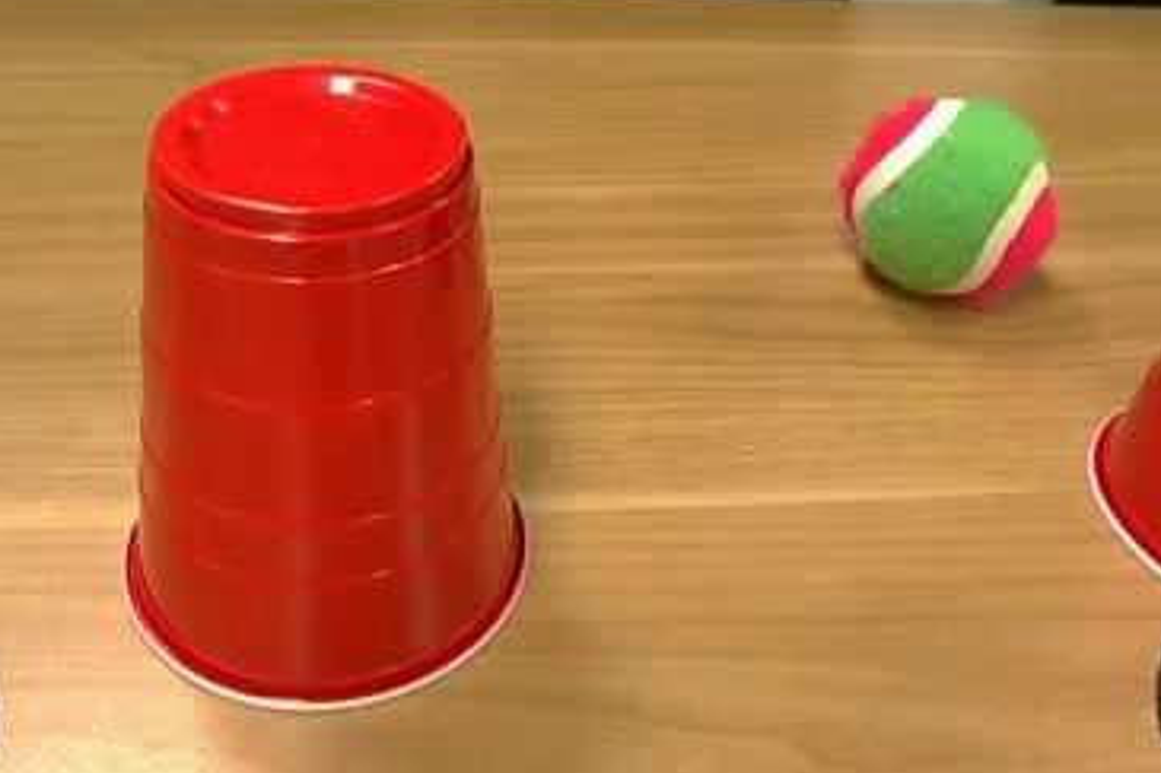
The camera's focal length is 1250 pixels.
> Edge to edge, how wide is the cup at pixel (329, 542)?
~6.9 cm.
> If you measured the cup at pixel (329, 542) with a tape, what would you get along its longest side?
~13.5 cm.
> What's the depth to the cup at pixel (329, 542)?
~24.8 cm.
